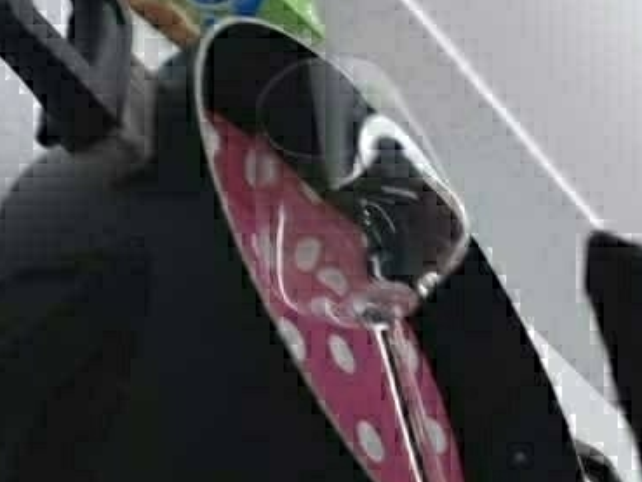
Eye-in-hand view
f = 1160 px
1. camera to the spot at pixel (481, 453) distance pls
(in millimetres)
488
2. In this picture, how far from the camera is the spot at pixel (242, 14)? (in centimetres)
61.6
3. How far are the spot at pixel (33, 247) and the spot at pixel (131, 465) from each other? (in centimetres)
7.6
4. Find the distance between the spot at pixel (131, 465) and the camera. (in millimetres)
333
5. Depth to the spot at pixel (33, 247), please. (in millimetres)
361
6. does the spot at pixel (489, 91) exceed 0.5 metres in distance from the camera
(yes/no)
Yes
